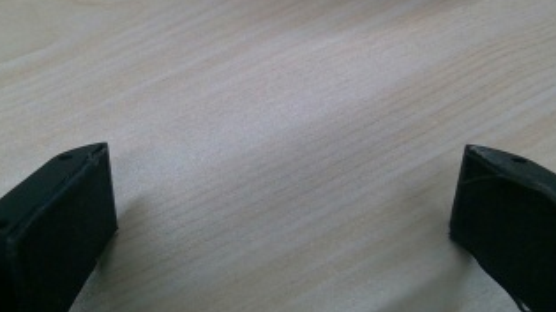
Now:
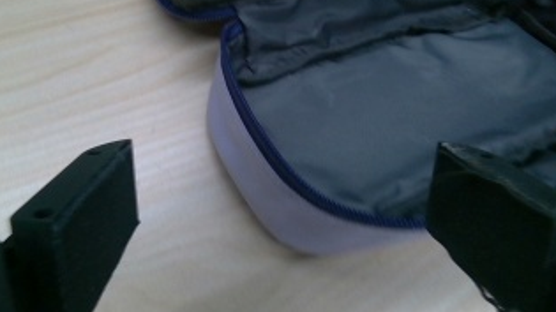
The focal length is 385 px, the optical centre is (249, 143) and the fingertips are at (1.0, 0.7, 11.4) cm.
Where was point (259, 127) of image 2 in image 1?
out of view
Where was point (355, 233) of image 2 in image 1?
out of view
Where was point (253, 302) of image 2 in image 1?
[192, 0]
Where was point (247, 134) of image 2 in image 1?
out of view
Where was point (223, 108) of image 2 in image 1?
out of view
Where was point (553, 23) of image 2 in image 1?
out of view
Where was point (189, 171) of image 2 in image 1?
out of view
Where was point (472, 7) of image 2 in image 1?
out of view
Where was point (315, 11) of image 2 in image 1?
out of view
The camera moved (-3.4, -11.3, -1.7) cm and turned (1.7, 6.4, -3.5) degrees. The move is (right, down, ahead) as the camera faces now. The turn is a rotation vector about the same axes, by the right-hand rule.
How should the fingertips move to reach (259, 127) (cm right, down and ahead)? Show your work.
In image 1: out of view, so can't triangulate
Depth by eye: about 14.4 cm
Right of the camera = (x - centre x) * depth / focal length = (259 - 249) * 14.4 / 385 = 0.4 cm
Down from the camera = (y - centre y) * depth / focal length = (127 - 143) * 14.4 / 385 = -0.6 cm
From the fingertips = (right, down, depth) - fingertips = (0.4, -0.6, 14.4) - (1.0, 0.7, 11.4) = (-0.6, -1.3, 3.0) cm
Between the fingers? no
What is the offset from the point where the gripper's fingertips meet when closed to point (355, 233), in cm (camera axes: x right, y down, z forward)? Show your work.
In image 1: out of view, so can't triangulate
Depth by eye: about 14.3 cm
Right of the camera = (x - centre x) * depth / focal length = (355 - 249) * 14.3 / 385 = 3.9 cm
Down from the camera = (y - centre y) * depth / focal length = (233 - 143) * 14.3 / 385 = 3.3 cm
From the fingertips = (right, down, depth) - fingertips = (3.9, 3.3, 14.3) - (1.0, 0.7, 11.4) = (2.9, 2.6, 2.9) cm
Between the fingers? no
